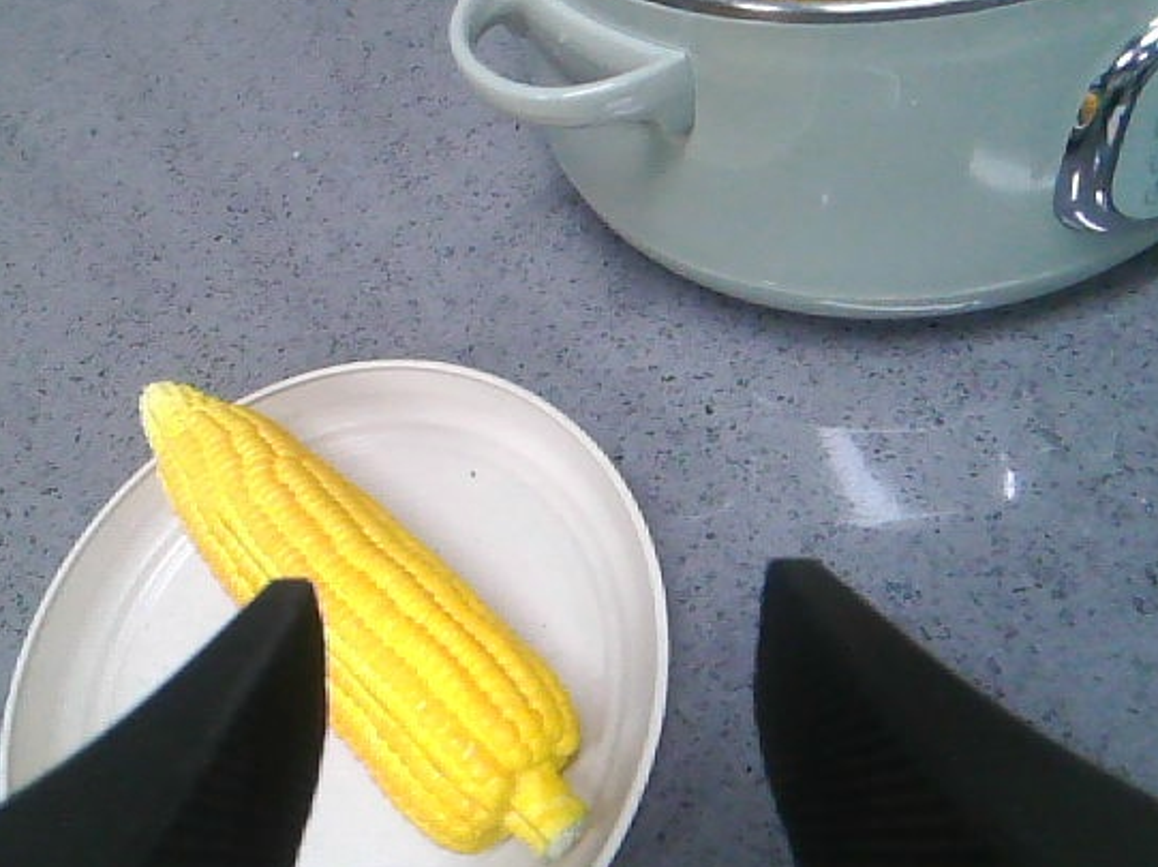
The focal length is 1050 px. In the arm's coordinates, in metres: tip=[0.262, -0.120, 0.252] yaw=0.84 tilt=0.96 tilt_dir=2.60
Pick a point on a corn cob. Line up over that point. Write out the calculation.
Corn cob: at (456, 716)
Spot straight below the gripper: (701, 862)
Offset right in the image ≈ -0.054 m
Offset up in the image ≈ 0.029 m
Image right, in the arm's axes = (cos(yaw), sin(yaw)) = (cos(0.84), sin(0.84)) = (0.667, 0.745)
Image up, in the arm's axes = (-sin(yaw), cos(yaw)) = (-0.745, 0.667)
Move = offset right × image right + offset up × image up = -0.054 × (0.667, 0.745) + 0.029 × (-0.745, 0.667) = (-0.058, -0.021) m
New position = tip + move = (0.262, -0.120) + (-0.058, -0.021) = (0.204, -0.141) m
Length of the move = √((-0.058)² + (-0.021)²) = 0.062 m
Lined up already (within 0.02 m)? 0.062 ≥ 0.02, so no
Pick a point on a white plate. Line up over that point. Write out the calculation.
White plate: at (474, 461)
Spot straight below the gripper: (701, 862)
Offset right in the image ≈ -0.064 m
Offset up in the image ≈ 0.120 m
Image right, in the arm's axes = (cos(yaw), sin(yaw)) = (cos(0.84), sin(0.84)) = (0.667, 0.745)
Image up, in the arm's axes = (-sin(yaw), cos(yaw)) = (-0.745, 0.667)
Move = offset right × image right + offset up × image up = -0.064 × (0.667, 0.745) + 0.120 × (-0.745, 0.667) = (-0.132, 0.032) m
New position = tip + move = (0.262, -0.120) + (-0.132, 0.032) = (0.130, -0.088) m
Length of the move = √((-0.132)² + 0.032²) = 0.136 m
Lined up already (within 0.02 m)? 0.136 ≥ 0.02, so no
